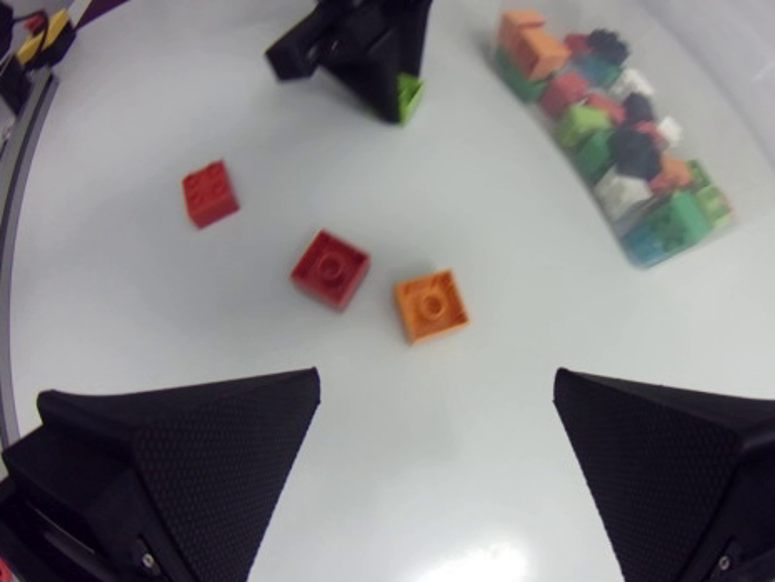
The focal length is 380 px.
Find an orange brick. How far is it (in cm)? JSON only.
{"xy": [432, 311], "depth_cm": 20.1}
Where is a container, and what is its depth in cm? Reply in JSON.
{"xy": [687, 107], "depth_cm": 15.2}
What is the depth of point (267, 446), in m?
0.072
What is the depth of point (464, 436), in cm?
19.7
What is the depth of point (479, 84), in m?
0.288
